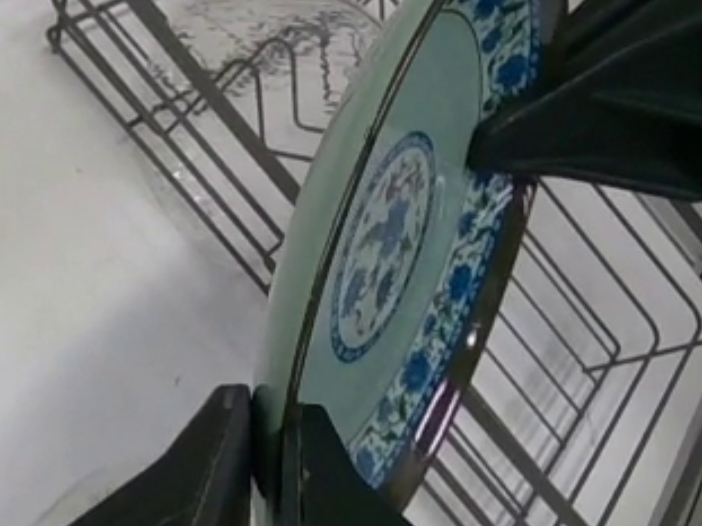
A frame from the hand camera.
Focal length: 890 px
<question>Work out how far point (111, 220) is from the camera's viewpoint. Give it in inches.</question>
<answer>17.5 inches</answer>
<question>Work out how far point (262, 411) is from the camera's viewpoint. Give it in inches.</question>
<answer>5.3 inches</answer>
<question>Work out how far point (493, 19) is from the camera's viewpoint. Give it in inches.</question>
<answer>8.3 inches</answer>
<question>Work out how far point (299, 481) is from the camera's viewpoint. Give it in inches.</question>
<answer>4.2 inches</answer>
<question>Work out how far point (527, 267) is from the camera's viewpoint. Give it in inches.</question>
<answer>24.4 inches</answer>
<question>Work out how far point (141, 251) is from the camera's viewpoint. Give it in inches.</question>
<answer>17.6 inches</answer>
